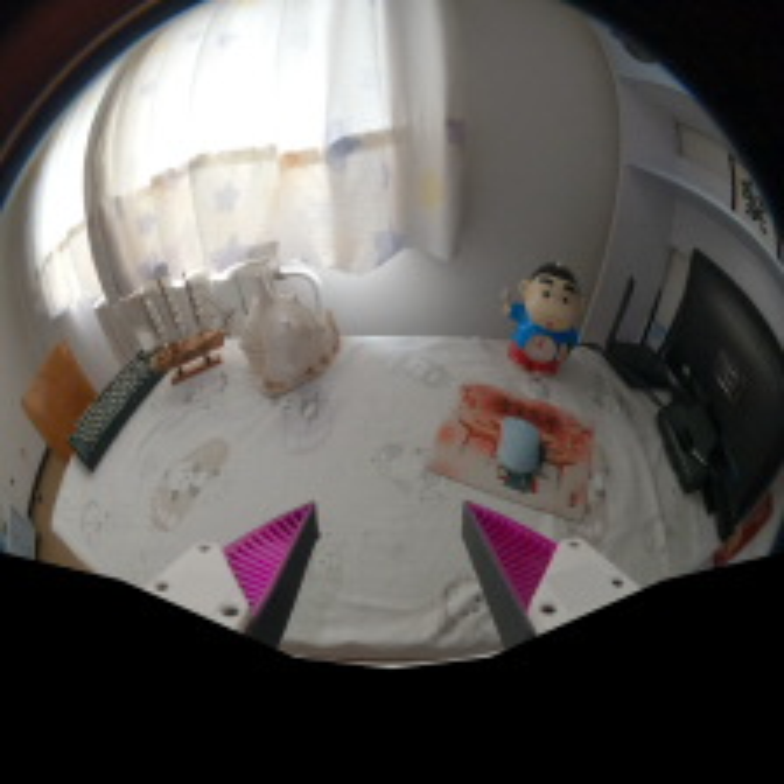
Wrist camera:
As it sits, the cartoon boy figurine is 0.21 m tall.
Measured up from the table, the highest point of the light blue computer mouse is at 0.04 m.
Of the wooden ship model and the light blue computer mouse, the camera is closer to the light blue computer mouse.
